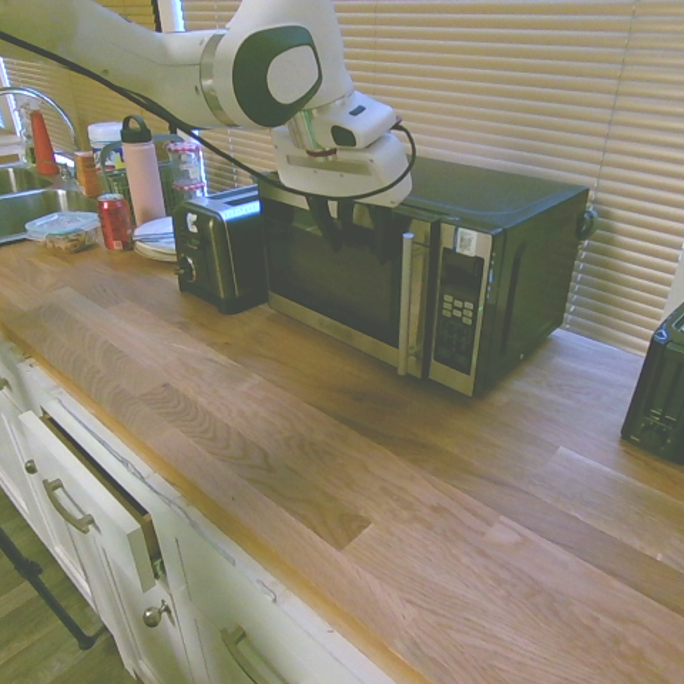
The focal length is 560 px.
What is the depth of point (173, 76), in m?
0.560
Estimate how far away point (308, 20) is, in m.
0.552
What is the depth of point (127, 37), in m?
0.527
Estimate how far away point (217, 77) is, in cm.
52.1
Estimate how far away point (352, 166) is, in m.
0.657
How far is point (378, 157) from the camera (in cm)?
61.1
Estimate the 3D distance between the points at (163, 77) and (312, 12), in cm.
16.2
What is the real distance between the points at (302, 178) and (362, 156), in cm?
13.3
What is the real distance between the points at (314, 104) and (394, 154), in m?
0.101
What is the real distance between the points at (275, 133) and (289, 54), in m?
0.206
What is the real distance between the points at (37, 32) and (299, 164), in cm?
36.6
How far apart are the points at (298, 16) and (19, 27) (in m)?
0.265
